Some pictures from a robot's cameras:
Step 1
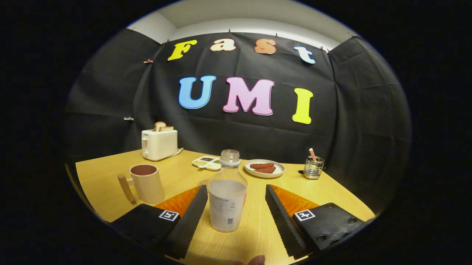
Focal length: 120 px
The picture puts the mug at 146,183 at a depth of 17.5 centimeters.
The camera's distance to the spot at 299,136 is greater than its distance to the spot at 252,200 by 47.8 centimeters.
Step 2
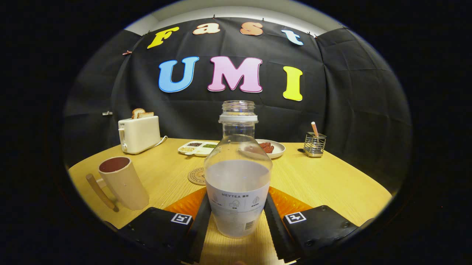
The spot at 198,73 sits 61.9 centimeters from the camera.
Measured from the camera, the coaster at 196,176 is 25.3 centimeters away.
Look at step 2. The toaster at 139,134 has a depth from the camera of 37.1 centimeters.
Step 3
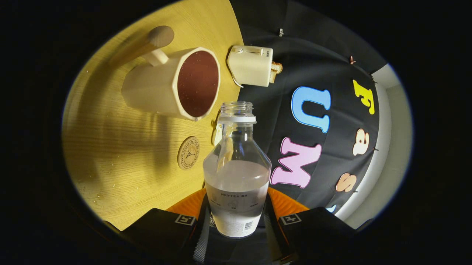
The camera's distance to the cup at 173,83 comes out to 5.8 centimeters.
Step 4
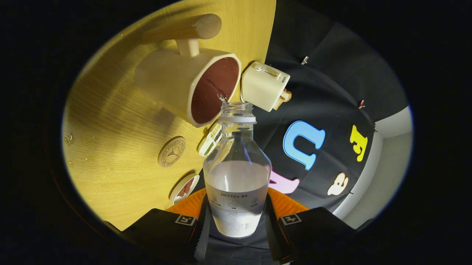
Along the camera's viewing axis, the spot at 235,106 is 9.4 centimeters out.
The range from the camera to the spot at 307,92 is 74.4 centimeters.
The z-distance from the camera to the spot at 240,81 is 41.1 centimeters.
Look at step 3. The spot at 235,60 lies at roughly 32.4 centimeters from the camera.
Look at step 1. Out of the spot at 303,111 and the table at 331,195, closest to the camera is the table at 331,195.
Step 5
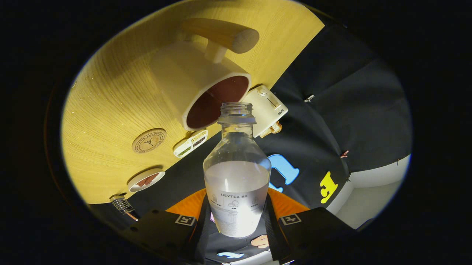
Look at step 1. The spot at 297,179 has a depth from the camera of 42.1 centimeters.
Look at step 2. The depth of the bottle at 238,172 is 8.9 centimeters.
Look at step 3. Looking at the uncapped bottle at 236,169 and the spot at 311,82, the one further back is the spot at 311,82.
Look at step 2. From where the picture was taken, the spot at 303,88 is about 68.8 centimeters away.
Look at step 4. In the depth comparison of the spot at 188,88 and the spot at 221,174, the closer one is the spot at 188,88.
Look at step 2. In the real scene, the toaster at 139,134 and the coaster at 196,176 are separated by 35.4 centimeters, point to point.
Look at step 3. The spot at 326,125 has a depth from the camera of 62.8 centimeters.
